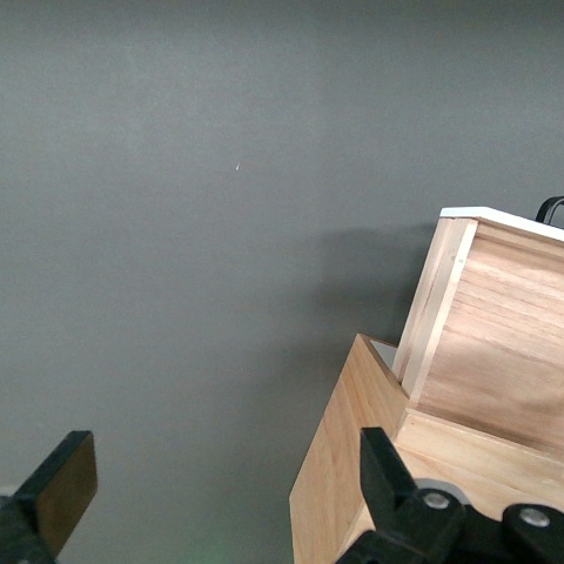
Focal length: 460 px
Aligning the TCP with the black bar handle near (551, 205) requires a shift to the right.
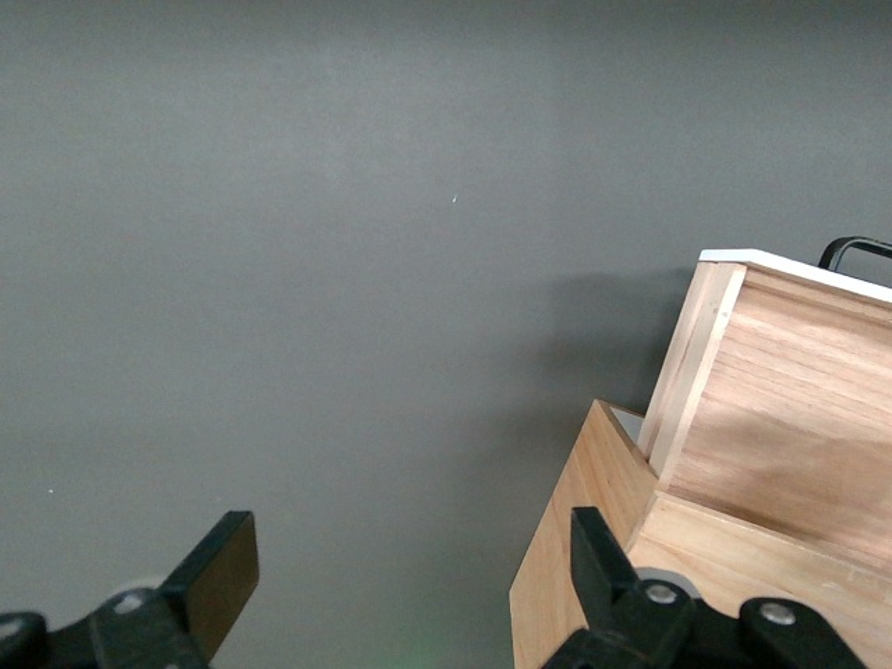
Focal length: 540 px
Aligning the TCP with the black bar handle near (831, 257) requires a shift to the right.
